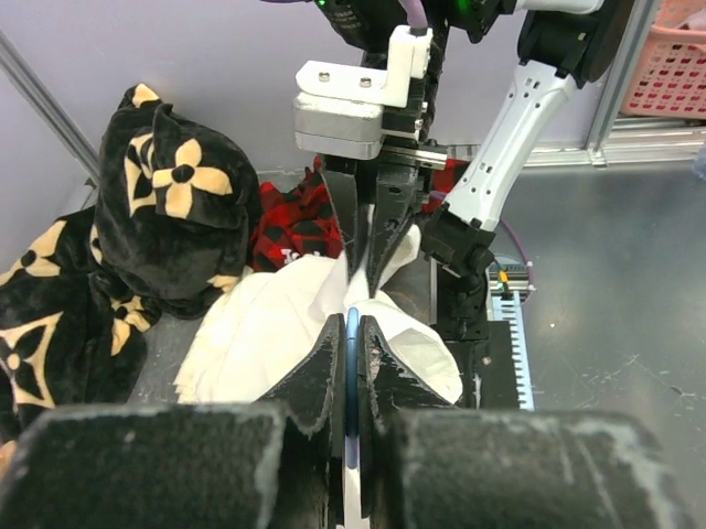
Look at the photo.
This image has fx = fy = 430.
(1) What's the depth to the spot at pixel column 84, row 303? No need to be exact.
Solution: around 0.64 metres
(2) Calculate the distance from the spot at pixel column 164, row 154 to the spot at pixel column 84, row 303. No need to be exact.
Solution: around 0.26 metres
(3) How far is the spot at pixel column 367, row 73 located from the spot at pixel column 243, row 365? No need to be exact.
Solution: around 0.46 metres
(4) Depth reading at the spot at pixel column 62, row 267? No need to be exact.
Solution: around 0.71 metres
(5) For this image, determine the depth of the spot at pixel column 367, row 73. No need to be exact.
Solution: around 0.20 metres
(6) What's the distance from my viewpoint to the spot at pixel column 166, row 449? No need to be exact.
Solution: around 0.03 metres
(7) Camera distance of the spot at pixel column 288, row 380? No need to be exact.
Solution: around 0.09 metres
